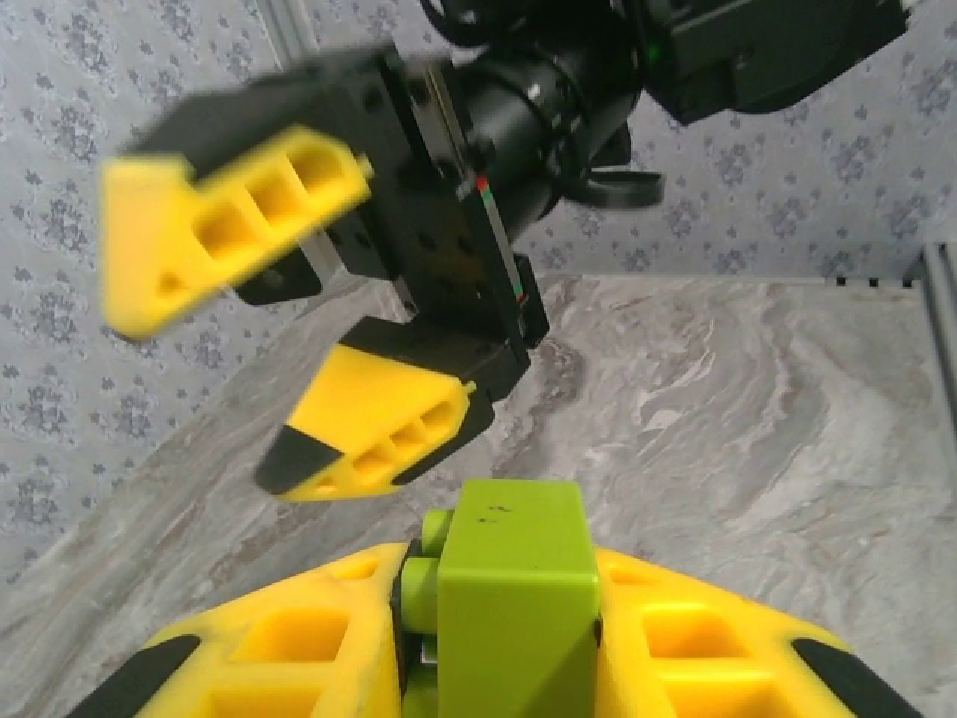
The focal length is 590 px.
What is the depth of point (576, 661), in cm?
7.1
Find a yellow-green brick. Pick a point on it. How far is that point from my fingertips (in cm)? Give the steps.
Where the fingertips would meet: pixel (494, 580), depth ≈ 9.3 cm
Yellow-green brick: pixel (509, 576), depth ≈ 7.0 cm
Forward = object depth - fingertip depth = 7.0 - 9.3 = -2.3 cm
Right of the fingertips ≈ 0.1 cm
Down from the fingertips ≈ -0.9 cm
Straight-line distance = √(forward² + right² + down²) = √((-2.3)² + 0.1² + (-0.9)²) = 2.5 cm
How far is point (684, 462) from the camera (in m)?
0.47
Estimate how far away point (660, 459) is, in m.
0.47
